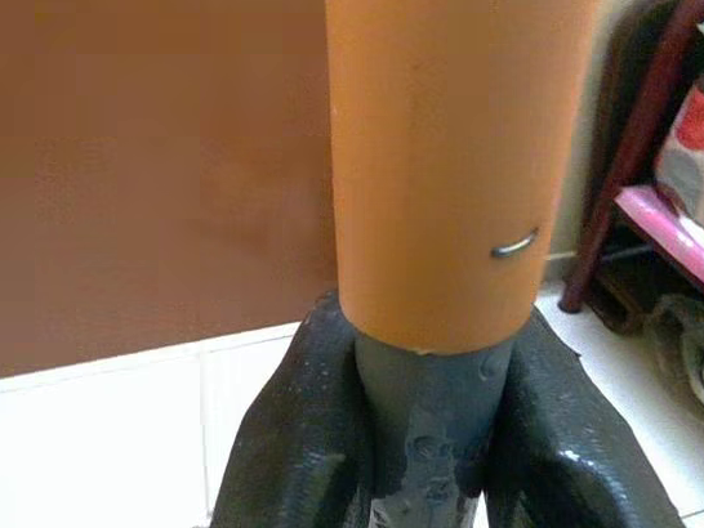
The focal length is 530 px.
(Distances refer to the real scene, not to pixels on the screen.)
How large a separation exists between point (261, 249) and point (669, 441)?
815 mm

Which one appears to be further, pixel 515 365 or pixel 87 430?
pixel 87 430

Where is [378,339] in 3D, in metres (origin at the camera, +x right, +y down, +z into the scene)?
(0.003, 0.009, 0.060)

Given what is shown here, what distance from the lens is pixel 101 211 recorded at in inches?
34.33

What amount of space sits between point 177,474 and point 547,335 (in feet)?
3.000

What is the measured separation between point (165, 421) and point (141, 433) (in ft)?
0.143

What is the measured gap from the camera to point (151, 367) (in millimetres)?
1036

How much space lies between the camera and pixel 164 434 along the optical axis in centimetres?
91.8

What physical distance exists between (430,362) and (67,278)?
99.9 cm

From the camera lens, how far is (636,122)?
0.895 meters

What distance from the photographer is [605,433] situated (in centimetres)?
5.9

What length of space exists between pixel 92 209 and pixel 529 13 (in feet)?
3.051

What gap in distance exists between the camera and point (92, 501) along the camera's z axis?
0.828 m

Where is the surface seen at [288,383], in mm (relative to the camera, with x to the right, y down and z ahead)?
(-8, 15, 68)

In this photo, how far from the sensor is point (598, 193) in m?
1.012

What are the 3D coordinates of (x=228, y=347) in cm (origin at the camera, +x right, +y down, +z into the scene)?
(-25.0, 17.1, 107.8)

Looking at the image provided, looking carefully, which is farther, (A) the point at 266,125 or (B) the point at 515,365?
(A) the point at 266,125

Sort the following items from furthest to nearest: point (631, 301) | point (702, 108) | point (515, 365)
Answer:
point (631, 301), point (702, 108), point (515, 365)

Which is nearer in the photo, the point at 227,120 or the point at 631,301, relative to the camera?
the point at 227,120

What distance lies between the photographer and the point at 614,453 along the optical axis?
0.058 meters

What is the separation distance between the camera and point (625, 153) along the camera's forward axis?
0.924 metres

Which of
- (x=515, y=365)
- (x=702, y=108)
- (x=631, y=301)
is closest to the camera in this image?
(x=515, y=365)

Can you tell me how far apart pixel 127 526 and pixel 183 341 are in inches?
14.65
